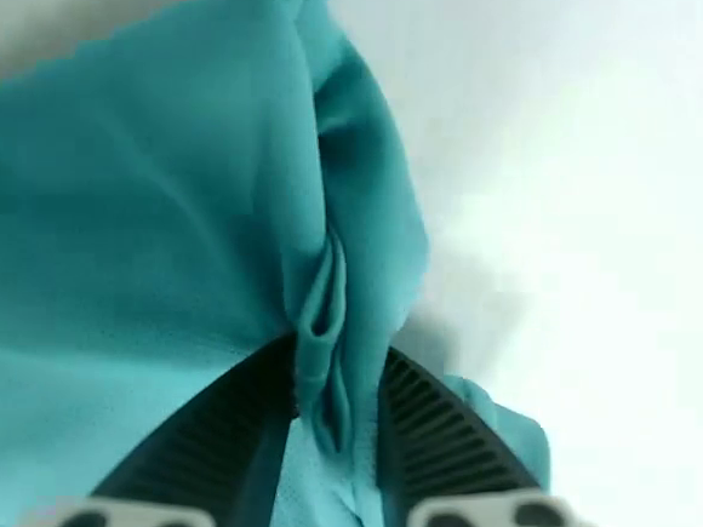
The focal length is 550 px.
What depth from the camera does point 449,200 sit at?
0.460 ft

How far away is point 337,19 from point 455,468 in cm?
9.6

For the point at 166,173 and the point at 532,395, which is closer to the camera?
the point at 166,173

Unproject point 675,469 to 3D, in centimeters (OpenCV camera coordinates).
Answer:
(10.8, 6.9, 18.0)

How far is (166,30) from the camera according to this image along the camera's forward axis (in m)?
0.116

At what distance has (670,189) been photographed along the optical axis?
0.145 meters

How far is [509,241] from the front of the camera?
146 mm

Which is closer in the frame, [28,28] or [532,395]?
[28,28]

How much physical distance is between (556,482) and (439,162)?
4.48 inches

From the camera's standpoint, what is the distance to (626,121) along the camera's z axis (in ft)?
0.450

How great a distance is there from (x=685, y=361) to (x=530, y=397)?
0.160 ft

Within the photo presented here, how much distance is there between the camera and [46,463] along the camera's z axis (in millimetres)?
148

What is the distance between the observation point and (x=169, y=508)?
7.8cm

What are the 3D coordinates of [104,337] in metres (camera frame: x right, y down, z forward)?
(-0.062, 0.019, 0.139)

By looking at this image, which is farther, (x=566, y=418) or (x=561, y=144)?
(x=566, y=418)

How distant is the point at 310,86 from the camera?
0.119m

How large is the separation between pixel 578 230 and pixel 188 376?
111 mm

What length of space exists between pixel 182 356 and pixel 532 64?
0.113 metres

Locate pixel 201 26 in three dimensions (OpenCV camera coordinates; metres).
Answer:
(-0.031, -0.049, 0.115)

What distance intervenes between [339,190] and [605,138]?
0.069m

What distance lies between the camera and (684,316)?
159mm
